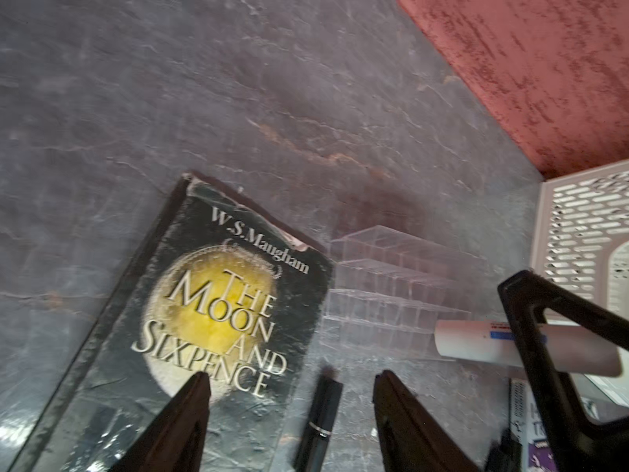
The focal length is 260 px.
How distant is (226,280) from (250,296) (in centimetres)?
2.3

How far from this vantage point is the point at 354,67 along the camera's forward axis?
0.329m

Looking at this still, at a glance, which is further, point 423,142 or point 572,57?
point 572,57

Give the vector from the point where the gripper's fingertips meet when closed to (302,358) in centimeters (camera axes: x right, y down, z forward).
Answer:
(-0.3, 4.5, 12.5)

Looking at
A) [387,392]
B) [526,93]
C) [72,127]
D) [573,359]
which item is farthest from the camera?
[526,93]

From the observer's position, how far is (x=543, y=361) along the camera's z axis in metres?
0.117

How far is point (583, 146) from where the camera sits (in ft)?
1.660

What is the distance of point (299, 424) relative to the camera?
0.768 ft

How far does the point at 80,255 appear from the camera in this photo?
0.552ft

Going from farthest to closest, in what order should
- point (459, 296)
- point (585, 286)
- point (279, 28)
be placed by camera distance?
point (585, 286) > point (459, 296) > point (279, 28)

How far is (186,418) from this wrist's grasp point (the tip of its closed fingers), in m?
0.036

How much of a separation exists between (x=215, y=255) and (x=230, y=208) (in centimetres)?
3.7

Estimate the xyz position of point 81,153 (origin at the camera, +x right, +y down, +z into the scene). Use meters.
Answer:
(-0.169, -0.056, 0.176)

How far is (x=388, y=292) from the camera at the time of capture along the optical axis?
1.003ft

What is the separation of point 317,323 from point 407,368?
0.141 m

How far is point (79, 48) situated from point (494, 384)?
562mm

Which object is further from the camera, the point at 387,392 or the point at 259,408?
the point at 259,408

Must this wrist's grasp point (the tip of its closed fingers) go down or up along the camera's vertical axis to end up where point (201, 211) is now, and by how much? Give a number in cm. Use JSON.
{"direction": "up", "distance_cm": 6.7}

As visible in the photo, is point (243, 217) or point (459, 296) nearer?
point (243, 217)

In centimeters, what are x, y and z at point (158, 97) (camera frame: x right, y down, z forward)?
(-13.0, -10.8, 20.9)

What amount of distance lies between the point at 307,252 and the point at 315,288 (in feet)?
0.099

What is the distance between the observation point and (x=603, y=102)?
44.2 centimetres

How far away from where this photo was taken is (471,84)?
0.485m

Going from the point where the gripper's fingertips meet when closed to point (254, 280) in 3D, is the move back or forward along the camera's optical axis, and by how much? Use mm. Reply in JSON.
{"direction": "forward", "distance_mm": 116}

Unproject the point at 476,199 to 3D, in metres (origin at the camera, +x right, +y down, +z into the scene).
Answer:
(0.241, -0.052, 0.421)

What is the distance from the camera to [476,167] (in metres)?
0.433

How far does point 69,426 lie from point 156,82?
23.4 cm
